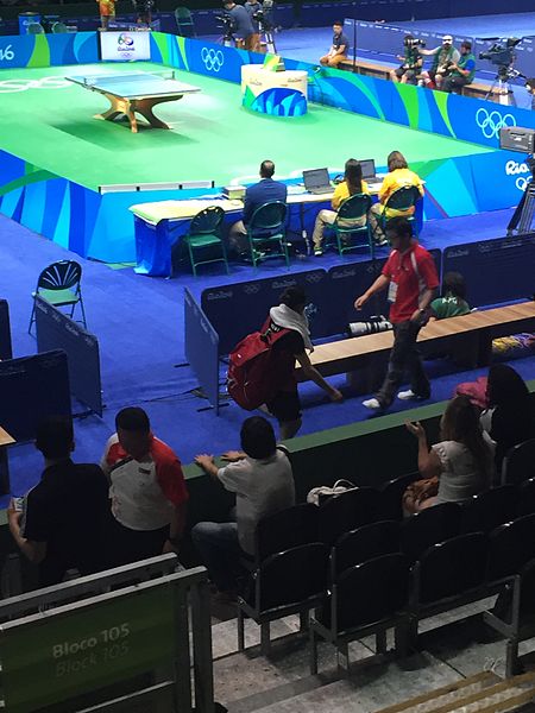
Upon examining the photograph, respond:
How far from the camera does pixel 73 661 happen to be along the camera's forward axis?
168 inches

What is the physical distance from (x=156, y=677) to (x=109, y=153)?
13.7m

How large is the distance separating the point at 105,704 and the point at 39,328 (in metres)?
6.02

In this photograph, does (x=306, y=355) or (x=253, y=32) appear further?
(x=253, y=32)

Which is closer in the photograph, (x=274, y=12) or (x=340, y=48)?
(x=340, y=48)

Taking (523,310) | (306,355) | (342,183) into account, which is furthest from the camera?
(342,183)

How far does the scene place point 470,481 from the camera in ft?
21.0

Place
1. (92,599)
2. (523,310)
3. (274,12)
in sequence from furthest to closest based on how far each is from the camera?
1. (274,12)
2. (523,310)
3. (92,599)

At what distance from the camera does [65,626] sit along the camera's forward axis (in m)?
4.18

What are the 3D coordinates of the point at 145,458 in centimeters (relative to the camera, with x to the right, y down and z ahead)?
(-61, 51, 577)

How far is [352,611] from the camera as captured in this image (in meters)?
5.53

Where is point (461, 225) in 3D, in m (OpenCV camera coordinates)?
(2.56, -1.73, 15.22)

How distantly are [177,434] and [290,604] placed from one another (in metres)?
3.65

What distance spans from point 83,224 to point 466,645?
30.1 ft

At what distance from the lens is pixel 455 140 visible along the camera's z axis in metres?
18.3

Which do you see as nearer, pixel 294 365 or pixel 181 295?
pixel 294 365

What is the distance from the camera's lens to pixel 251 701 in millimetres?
5375

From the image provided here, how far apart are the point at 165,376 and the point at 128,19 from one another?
22.4m

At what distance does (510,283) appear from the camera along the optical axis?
1203cm

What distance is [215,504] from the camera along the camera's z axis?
6746 millimetres

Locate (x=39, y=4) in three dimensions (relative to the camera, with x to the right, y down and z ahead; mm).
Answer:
(-5941, -9198, 30203)

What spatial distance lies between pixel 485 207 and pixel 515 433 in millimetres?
9236

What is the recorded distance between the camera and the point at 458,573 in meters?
5.75
